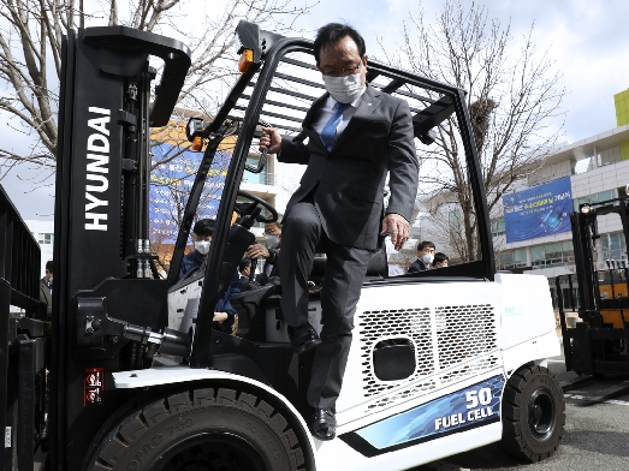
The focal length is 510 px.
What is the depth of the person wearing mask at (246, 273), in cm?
424.2
